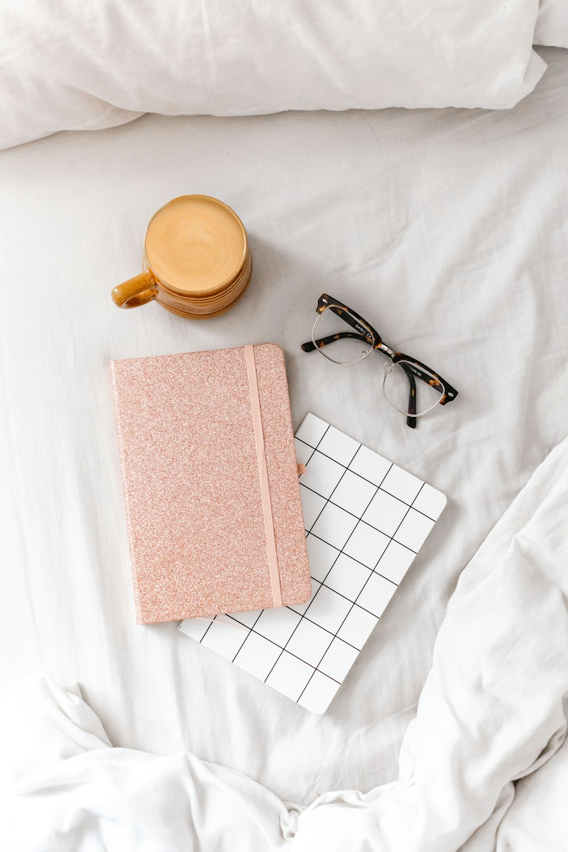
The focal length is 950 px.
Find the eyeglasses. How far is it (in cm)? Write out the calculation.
Location: (393, 371)
Opposite edges: (317, 310), (445, 404)
Size in pixels = √((445 − 317)² + (404 − 310)²) = 159 px
Actual size ≈ 12.9 cm
Depth = focal length × actual size ÷ size in pixels = 950 × 12.9 ÷ 159 = 77.1 cm
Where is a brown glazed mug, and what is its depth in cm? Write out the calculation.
Location: (191, 260)
Opposite edges: (138, 306), (235, 214)
Size in pixels = √((235 − 138)² + (306 − 214)²) = 134 px
Actual size ≈ 9.9 cm
Depth = focal length × actual size ÷ size in pixels = 950 × 9.9 ÷ 134 = 70.2 cm
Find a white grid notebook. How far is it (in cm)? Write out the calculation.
Location: (341, 567)
Opposite edges: (274, 688), (384, 460)
Size in pixels = √((384 − 274)² + (688 − 460)²) = 253 px
Actual size ≈ 20.4 cm
Depth = focal length × actual size ÷ size in pixels = 950 × 20.4 ÷ 253 = 76.6 cm
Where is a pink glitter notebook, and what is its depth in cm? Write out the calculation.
Location: (211, 484)
Opposite edges: (197, 354), (223, 612)
Size in pixels = √((223 − 197)² + (612 − 354)²) = 259 px
Actual size ≈ 20.5 cm
Depth = focal length × actual size ÷ size in pixels = 950 × 20.5 ÷ 259 = 75.2 cm
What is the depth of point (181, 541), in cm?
74.5
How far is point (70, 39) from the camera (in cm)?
69.2
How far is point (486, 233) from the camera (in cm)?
77.3
